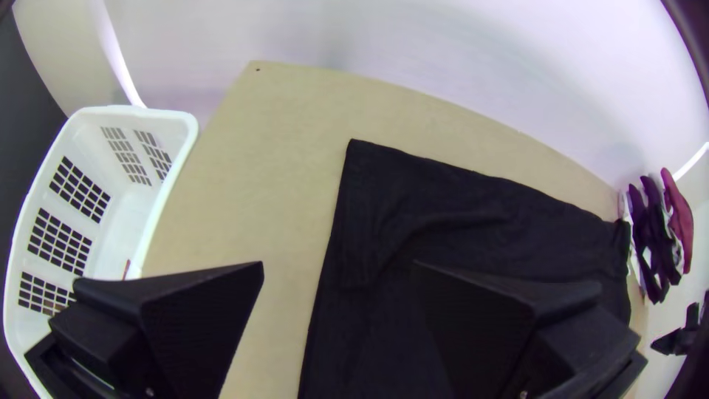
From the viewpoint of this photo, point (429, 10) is 0.305 m away.
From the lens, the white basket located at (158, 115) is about 0.312 m away.
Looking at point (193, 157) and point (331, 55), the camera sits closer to point (193, 157).
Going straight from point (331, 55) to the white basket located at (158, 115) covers 0.326 m.
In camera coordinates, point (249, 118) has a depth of 0.314 m.
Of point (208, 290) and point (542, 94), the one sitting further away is point (542, 94).
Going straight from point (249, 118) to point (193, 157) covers 0.090 m.
